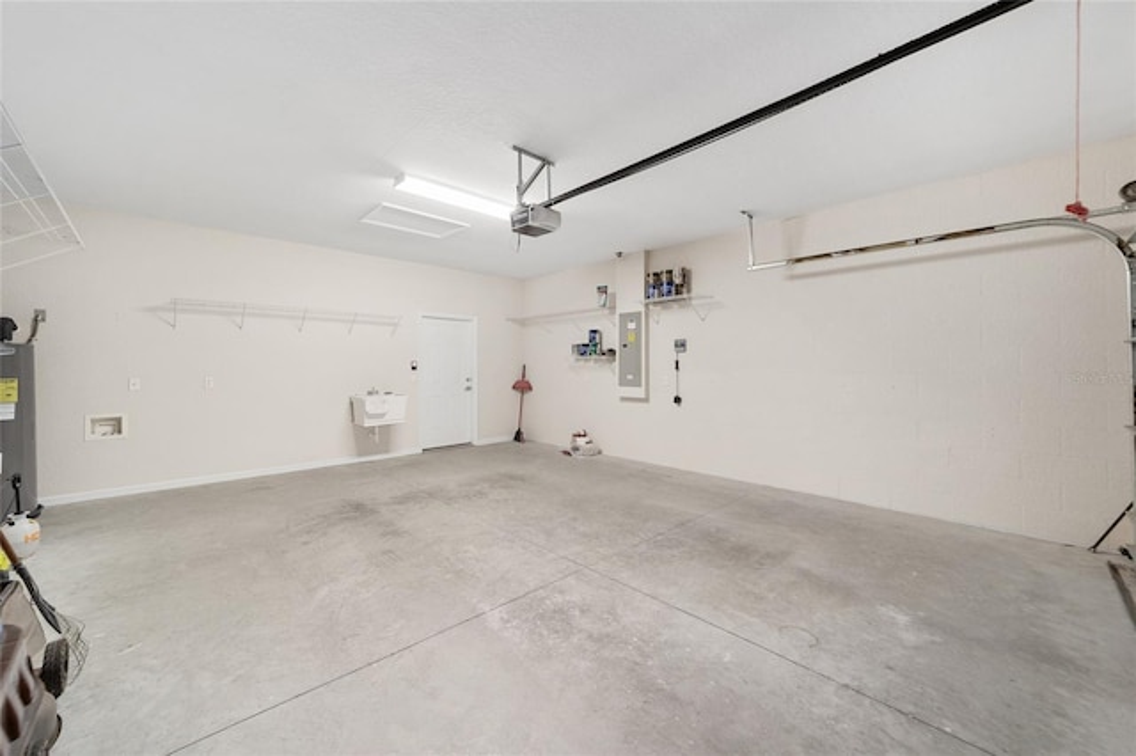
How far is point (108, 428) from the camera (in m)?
4.262
